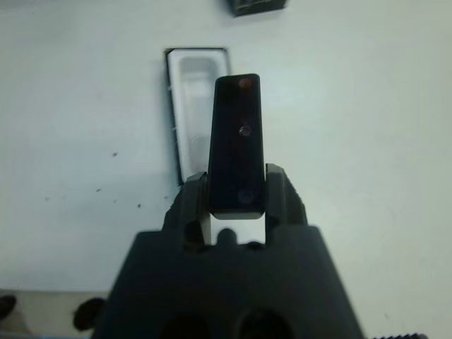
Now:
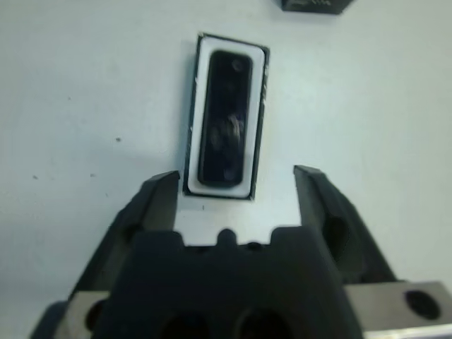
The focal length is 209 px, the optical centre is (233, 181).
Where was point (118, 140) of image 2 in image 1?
[115, 154]
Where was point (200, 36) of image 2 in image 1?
[166, 51]
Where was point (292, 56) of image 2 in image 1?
[251, 52]
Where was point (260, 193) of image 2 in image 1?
hidden
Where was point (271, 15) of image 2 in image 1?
[224, 22]
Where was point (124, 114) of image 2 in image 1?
[115, 133]
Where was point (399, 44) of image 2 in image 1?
[346, 19]
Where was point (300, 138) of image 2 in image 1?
[277, 121]
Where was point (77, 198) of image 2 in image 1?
[87, 216]
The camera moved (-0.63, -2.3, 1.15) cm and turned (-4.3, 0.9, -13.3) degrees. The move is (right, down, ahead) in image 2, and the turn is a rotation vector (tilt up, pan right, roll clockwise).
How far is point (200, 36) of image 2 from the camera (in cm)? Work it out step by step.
Same point in image 1: (166, 51)
Lens distortion: small
Without the rotation = (166, 51) rotated by (4.3, -0.9, 13.3) degrees = (194, 14)
Parallax in y = 14 − 36 = -22 px
Pixels from centre = 14 − 181 = -167 px
Depth = (focal length × move down − pixels from centre × move ahead) / parallax = (209 × (-2.3) − (-167) × 1.15) / (-22) = (-480.7 − (-192.05)) / (-22) = -288.65 / (-22) = 13.1 cm
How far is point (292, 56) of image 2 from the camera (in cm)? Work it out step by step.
Same point in image 1: (251, 52)
Lens distortion: small
Without the rotation = (251, 52) rotated by (4.3, -0.9, 13.3) degrees = (281, 37)
Parallax in y = 37 − 56 = -19 px
Pixels from centre = 37 − 181 = -144 px
Depth = (focal length × move down − pixels from centre × move ahead) / parallax = (209 × (-2.3) − (-144) × 1.15) / (-19) = (-480.7 − (-165.6)) / (-19) = -315.1 / (-19) = 16.6 cm
